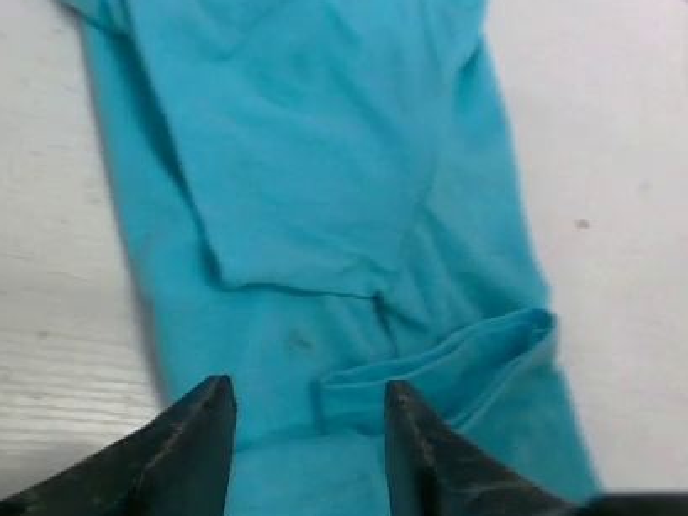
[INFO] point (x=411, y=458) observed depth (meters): 0.097
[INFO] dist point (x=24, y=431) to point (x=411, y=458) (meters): 0.162
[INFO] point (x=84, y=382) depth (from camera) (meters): 0.223
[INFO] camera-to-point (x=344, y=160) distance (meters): 0.298
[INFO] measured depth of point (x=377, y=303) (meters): 0.285
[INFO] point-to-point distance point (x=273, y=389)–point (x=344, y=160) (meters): 0.111
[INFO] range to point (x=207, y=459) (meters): 0.118
